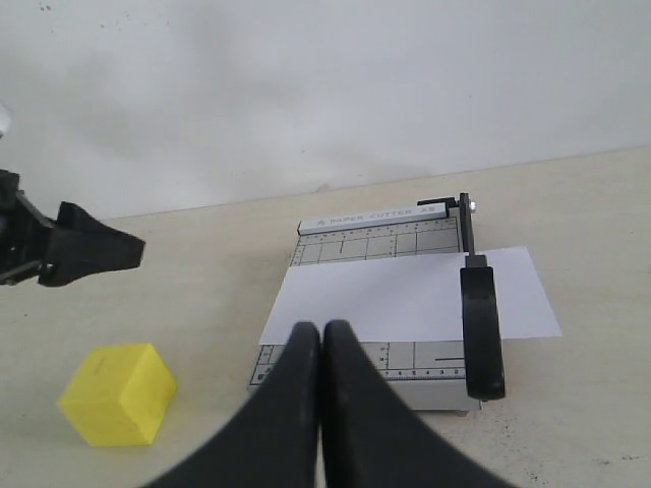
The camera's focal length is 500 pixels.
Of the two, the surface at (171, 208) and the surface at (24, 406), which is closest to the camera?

the surface at (24, 406)

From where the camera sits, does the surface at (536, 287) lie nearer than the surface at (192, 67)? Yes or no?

yes

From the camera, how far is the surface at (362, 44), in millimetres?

~577 millimetres

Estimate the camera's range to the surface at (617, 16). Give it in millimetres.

~507 millimetres

